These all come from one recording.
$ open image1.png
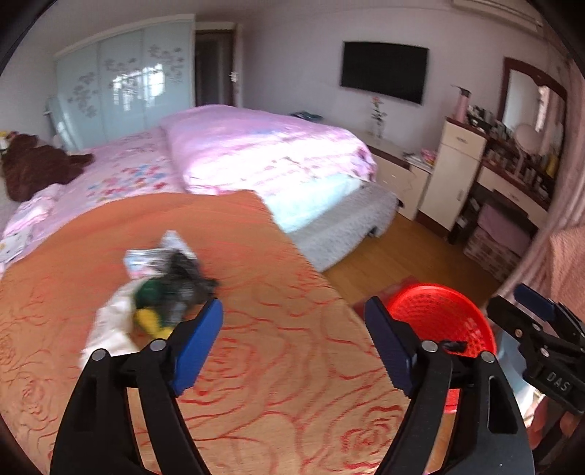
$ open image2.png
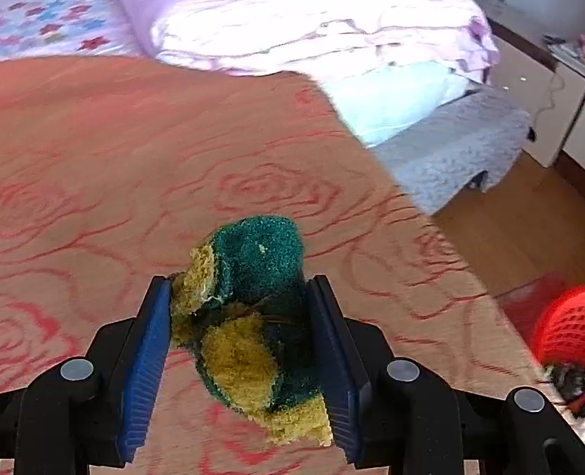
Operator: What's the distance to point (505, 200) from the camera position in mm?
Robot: Somewhere near 1271 mm.
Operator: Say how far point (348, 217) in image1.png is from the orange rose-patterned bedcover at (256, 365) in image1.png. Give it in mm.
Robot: ~854 mm
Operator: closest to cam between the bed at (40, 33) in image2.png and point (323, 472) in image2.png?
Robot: Point (323, 472) in image2.png, it seems.
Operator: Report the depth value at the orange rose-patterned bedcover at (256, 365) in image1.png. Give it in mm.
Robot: 168 mm.
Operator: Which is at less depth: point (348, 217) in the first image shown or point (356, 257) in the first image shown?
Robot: Looks like point (348, 217) in the first image shown.
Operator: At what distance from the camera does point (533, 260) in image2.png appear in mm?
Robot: Roughly 1115 mm from the viewpoint.
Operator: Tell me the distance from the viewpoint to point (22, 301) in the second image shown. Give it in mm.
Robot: The depth is 188 mm.
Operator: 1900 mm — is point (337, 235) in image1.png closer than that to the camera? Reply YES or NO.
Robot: YES
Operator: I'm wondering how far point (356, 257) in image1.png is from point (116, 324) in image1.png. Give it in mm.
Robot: About 1113 mm, straight-line.
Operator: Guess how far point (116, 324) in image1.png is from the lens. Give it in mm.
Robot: The depth is 131 mm.
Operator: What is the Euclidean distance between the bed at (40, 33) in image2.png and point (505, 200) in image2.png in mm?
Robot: Estimated: 1361 mm.
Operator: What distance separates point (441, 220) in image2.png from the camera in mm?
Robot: Approximately 1162 mm.
